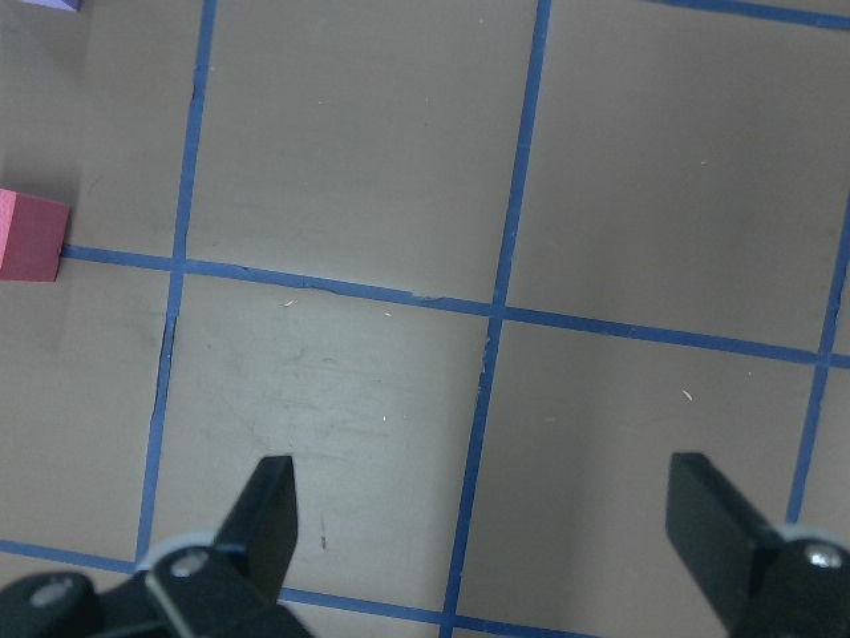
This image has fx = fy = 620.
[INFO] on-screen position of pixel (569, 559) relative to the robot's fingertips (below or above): below
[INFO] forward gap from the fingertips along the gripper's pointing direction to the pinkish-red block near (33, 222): 11 inches
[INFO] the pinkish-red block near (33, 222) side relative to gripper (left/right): left
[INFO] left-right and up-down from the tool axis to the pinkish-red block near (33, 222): 12 inches left and 2 inches up
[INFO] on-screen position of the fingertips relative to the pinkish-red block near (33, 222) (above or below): below
